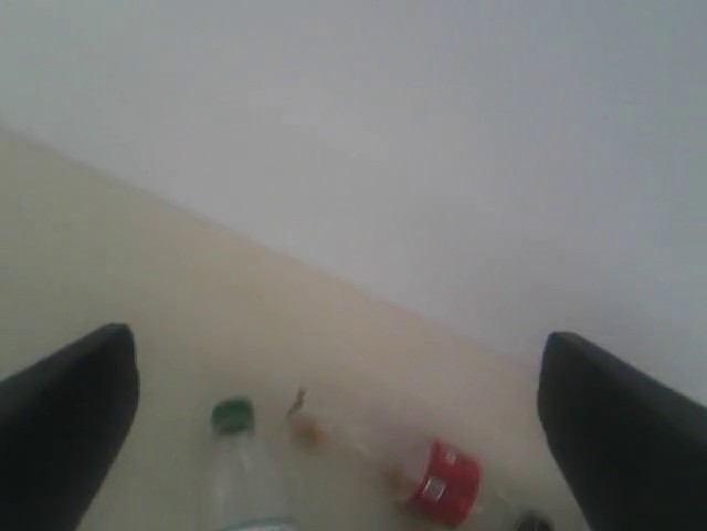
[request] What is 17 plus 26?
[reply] 43
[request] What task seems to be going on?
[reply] Probably picking up a bottle
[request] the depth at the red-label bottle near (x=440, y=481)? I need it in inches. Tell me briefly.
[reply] Looks like 18.4in.
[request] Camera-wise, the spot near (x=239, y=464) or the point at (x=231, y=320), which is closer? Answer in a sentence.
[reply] It's the spot near (x=239, y=464).
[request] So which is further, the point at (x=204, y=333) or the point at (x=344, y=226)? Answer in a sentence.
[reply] I'd go with the point at (x=344, y=226).
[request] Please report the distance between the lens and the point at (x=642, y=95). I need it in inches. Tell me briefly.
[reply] Roughly 16.6in.
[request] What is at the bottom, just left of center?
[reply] A clear bottle with a green cap
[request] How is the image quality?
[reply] The image is dim, hazy and rather blurry.
